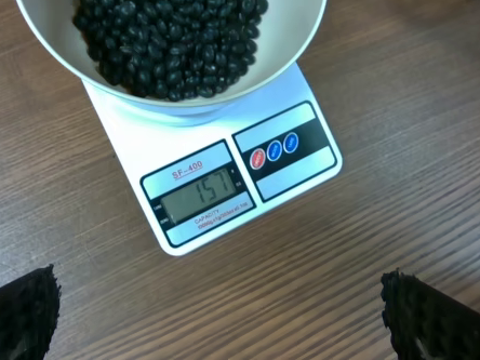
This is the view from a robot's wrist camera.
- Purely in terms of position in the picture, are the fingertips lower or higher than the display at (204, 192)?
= lower
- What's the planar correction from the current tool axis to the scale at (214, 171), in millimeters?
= 10 to the left and 44 down
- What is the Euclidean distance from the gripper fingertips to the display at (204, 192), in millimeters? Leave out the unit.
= 161
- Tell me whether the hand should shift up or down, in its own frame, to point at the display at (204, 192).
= down
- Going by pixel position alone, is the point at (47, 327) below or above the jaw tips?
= below
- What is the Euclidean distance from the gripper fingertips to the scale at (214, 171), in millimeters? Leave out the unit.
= 164
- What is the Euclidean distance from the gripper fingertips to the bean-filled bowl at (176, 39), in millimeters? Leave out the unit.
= 184
